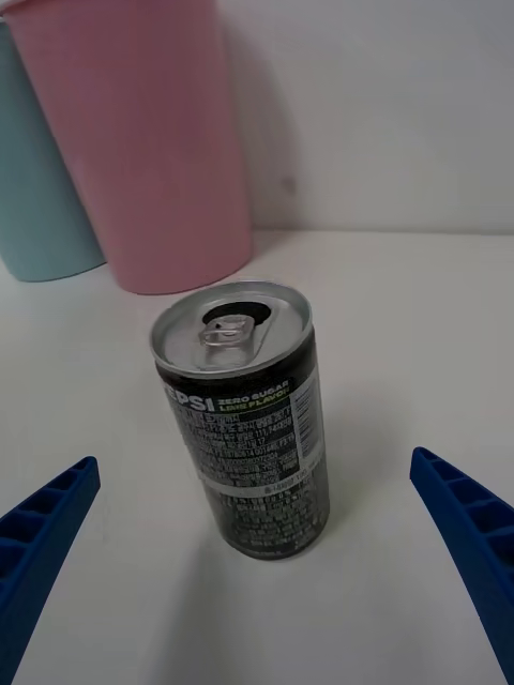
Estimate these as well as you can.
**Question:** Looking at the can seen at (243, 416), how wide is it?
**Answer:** approximately 1.9 inches

